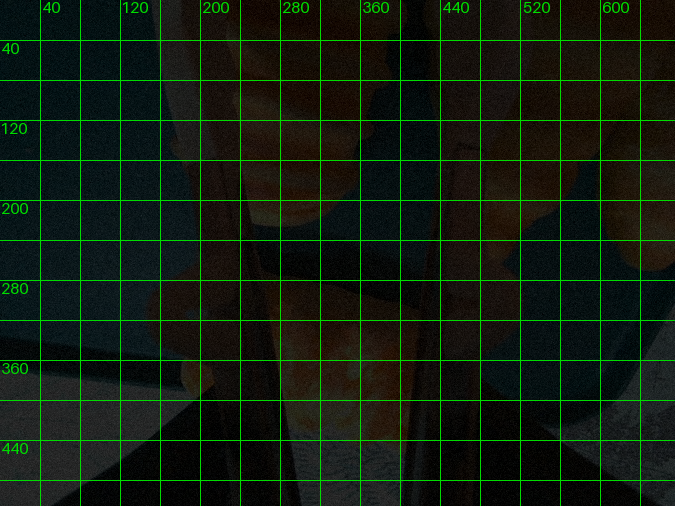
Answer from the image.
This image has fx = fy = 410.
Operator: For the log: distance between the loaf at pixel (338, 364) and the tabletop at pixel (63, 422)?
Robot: 15.7 cm.
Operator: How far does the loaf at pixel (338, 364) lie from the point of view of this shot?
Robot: 15.2 cm.
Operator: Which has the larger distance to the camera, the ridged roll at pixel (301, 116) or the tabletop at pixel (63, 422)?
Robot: The tabletop.
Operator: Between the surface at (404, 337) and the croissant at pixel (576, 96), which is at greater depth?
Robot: The surface at (404, 337).
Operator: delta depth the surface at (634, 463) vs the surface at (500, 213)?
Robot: 10.7 cm.
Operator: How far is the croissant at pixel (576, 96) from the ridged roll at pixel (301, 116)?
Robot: 8.5 cm.
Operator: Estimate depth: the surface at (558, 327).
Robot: 21.1 cm.
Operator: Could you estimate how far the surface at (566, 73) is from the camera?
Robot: 12.1 cm.
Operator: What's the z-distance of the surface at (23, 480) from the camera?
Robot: 21.7 cm.
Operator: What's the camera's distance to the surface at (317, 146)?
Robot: 12.8 cm.
